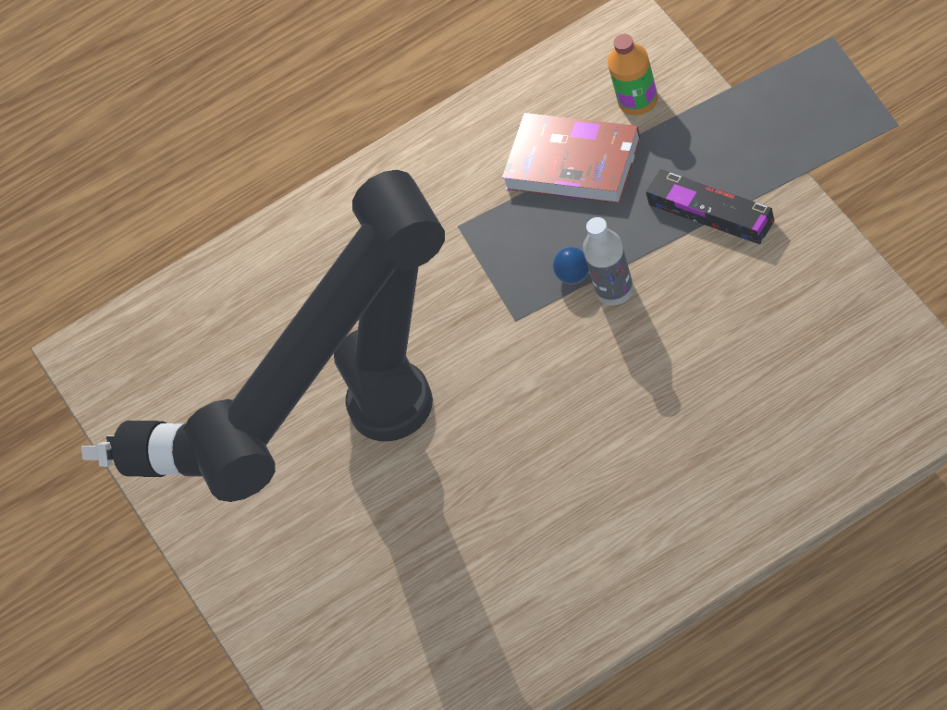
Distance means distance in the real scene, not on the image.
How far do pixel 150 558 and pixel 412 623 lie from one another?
111.2cm

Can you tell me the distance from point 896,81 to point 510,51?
73.7cm

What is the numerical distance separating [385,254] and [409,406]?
35.7 cm

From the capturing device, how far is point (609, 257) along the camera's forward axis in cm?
479.3

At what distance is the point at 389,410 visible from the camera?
15.691 feet

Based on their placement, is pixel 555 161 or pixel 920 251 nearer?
pixel 555 161

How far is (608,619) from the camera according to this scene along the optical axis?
4.592 meters

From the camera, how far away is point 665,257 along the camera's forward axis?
4919 mm

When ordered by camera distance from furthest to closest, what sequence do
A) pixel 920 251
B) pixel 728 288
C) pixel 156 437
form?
pixel 920 251 > pixel 728 288 > pixel 156 437

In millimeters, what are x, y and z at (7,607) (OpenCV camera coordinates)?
(-812, 441, 5662)

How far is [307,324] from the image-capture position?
4.507 m

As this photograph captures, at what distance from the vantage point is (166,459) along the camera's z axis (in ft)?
14.876

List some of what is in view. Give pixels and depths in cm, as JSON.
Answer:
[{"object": "box", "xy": [710, 206], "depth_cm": 490.9}]

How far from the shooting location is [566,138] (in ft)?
16.540

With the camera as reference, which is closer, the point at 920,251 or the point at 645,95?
the point at 645,95

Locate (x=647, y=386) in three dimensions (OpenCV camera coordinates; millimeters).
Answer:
(258, 47, 4796)

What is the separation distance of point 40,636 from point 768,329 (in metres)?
1.528

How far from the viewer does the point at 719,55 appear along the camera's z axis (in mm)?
6023
